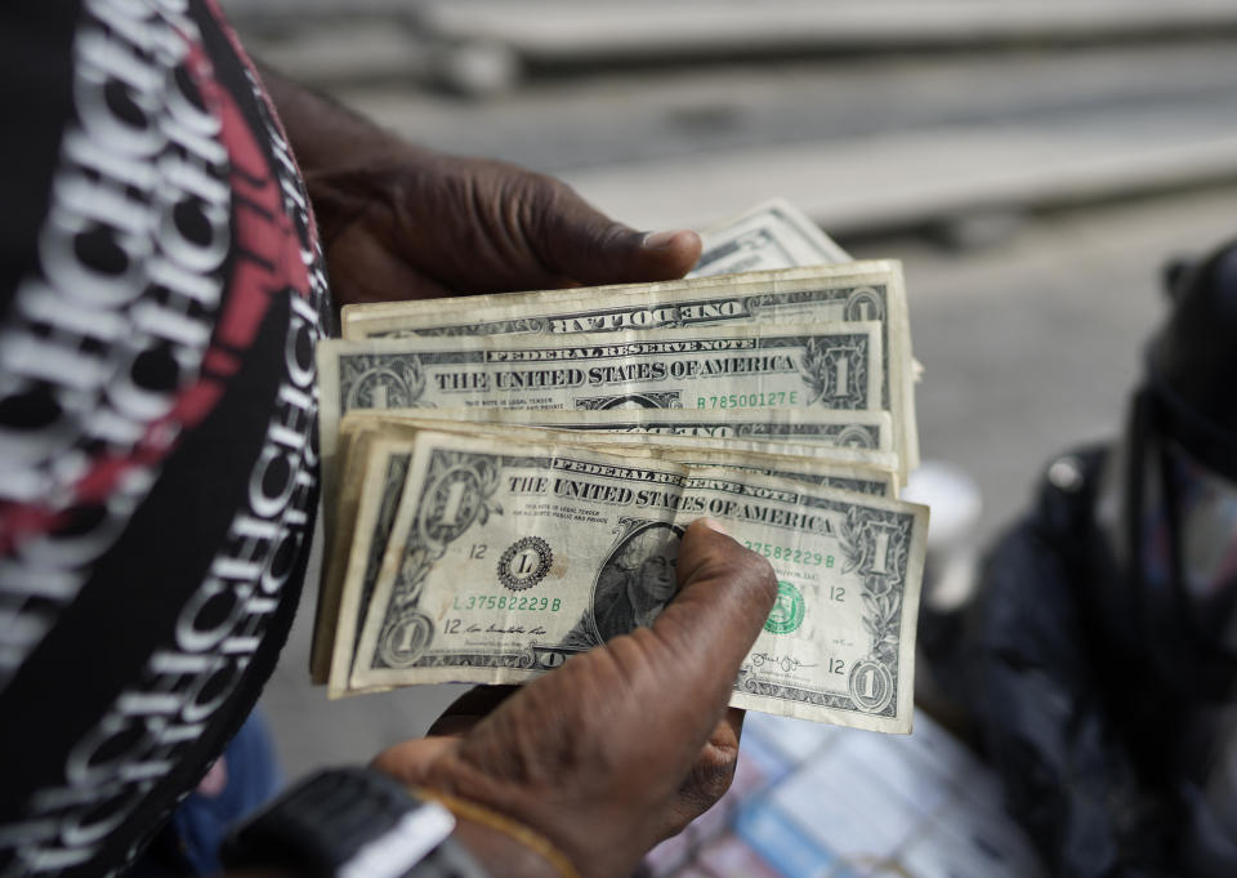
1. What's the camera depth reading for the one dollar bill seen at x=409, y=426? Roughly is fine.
about 29 cm
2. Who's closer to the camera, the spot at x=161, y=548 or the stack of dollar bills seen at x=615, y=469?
the spot at x=161, y=548
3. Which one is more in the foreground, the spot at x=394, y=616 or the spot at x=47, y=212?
the spot at x=47, y=212
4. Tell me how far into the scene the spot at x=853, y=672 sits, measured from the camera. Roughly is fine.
about 32 cm
